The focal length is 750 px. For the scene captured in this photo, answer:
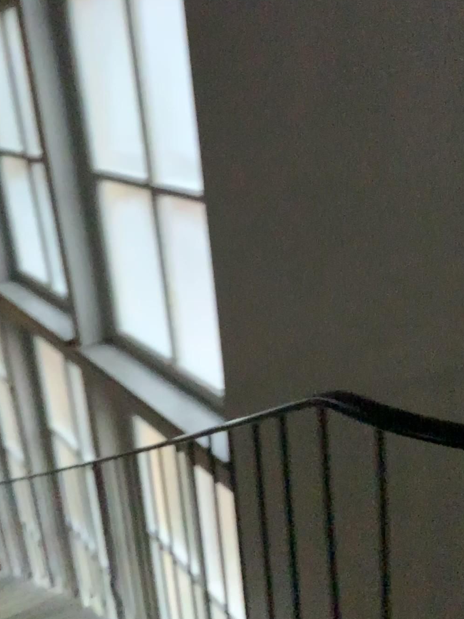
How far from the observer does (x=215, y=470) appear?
8.57 feet

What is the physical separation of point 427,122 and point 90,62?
2384 millimetres

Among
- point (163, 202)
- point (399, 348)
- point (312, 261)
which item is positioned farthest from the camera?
point (163, 202)

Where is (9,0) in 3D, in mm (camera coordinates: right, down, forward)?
(-1136, -1582, 3846)

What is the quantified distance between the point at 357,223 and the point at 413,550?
0.83 metres

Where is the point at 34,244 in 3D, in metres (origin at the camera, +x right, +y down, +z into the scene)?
(-1.08, -0.36, 4.13)

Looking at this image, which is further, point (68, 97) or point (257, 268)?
point (68, 97)

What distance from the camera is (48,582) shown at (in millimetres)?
4935

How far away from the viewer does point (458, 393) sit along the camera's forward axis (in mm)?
1595

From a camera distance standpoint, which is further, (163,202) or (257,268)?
(163,202)

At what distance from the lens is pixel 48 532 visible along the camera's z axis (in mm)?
4900

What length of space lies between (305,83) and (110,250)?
7.28 ft

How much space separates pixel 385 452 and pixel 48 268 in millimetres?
2637

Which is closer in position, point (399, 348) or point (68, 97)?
point (399, 348)

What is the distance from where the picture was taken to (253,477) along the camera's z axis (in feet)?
8.10

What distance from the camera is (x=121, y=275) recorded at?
377cm

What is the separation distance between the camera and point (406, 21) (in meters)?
1.46

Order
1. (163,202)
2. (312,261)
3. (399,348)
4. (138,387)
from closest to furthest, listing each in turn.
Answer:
(399,348) < (312,261) < (163,202) < (138,387)

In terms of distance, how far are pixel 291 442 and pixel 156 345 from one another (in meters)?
1.50

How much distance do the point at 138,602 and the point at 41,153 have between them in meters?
2.18

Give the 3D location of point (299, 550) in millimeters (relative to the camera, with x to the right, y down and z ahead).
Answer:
(200, 721, 2239)

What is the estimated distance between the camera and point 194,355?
3210 millimetres

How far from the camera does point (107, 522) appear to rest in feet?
11.8
